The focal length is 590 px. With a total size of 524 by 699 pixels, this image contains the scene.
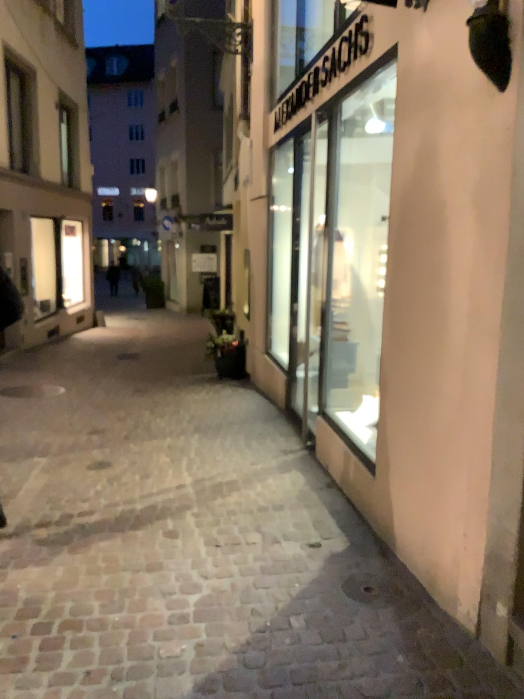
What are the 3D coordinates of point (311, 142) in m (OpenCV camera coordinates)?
(0.35, -1.40, 4.12)

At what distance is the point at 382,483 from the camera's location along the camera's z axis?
300cm

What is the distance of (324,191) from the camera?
13.5 feet

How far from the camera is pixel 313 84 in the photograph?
170 inches

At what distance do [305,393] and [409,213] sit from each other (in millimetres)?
2035

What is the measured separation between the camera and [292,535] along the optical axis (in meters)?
3.03

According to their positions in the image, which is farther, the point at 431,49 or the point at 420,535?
the point at 420,535

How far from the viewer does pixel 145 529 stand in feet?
10.1

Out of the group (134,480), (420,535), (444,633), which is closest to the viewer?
(444,633)

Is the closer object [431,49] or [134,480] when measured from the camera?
[431,49]

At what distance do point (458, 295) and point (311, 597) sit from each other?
1381 mm

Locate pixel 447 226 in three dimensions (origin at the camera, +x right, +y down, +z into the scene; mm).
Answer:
(733, -452, 2303)

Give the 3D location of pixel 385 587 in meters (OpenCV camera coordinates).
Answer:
(0.54, 1.06, 2.54)

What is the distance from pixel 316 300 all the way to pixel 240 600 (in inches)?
91.3

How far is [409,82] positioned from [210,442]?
2.93 m

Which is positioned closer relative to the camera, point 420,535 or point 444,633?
point 444,633

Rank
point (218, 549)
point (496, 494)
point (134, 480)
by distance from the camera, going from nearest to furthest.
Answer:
point (496, 494)
point (218, 549)
point (134, 480)

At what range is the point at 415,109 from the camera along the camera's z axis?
261cm

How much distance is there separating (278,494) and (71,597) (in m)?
1.44

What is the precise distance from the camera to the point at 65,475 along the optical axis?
3908mm

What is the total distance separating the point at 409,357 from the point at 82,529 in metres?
1.91

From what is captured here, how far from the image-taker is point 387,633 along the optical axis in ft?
7.23

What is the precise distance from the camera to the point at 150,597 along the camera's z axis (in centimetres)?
244
